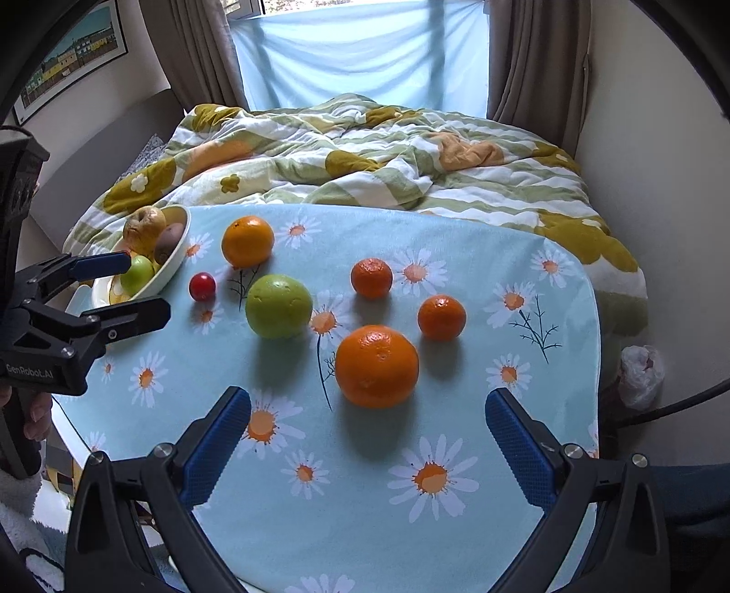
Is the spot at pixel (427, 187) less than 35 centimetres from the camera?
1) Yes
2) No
2)
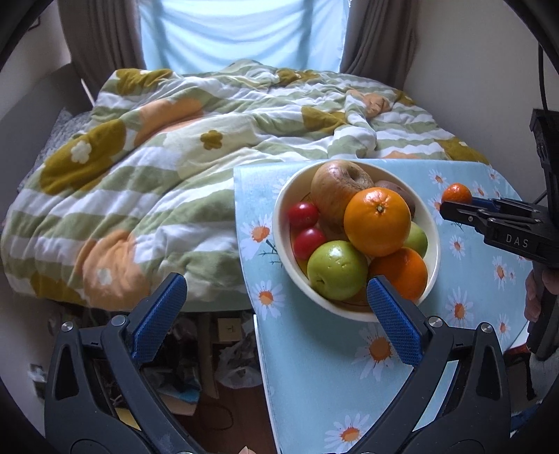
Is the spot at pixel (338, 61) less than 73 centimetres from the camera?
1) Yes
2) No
2)
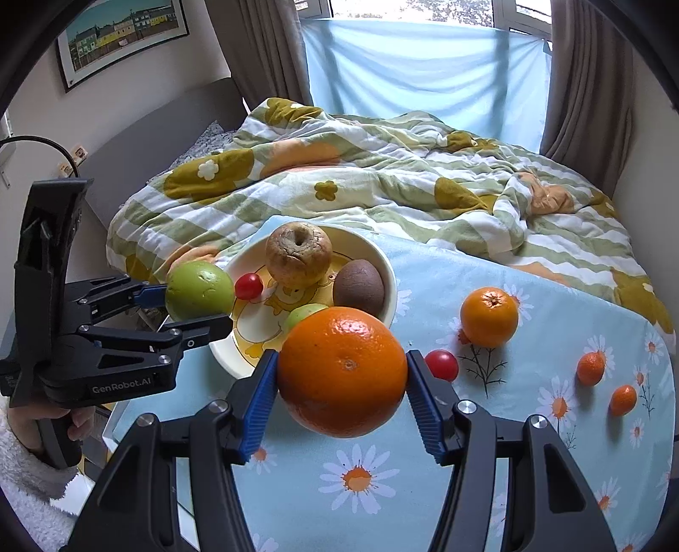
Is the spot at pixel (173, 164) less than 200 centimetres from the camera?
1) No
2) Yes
2)
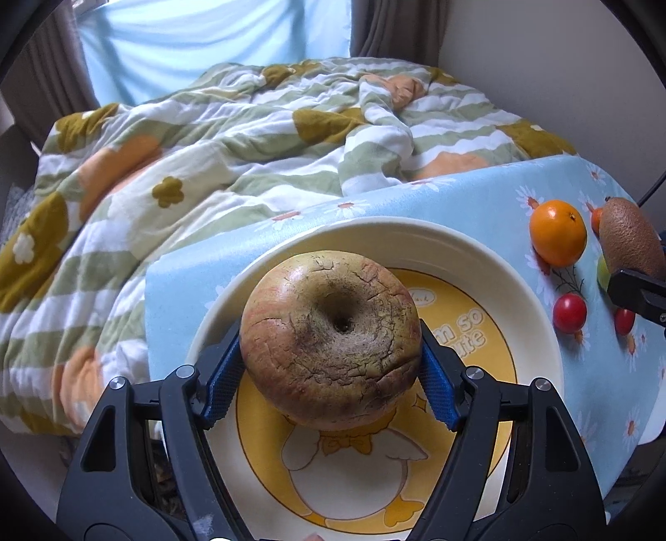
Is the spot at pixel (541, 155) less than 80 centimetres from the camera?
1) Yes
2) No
1)
